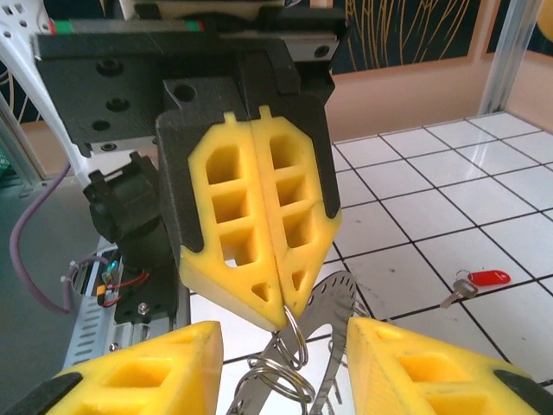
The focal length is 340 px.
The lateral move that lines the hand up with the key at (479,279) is 23.6 cm to the right.
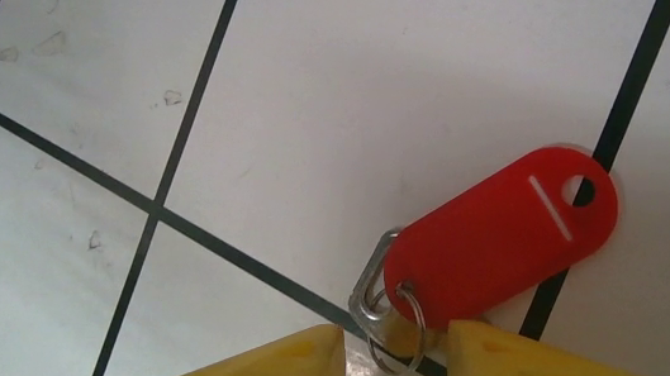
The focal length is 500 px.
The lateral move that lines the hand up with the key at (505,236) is 2.1 cm to the right.
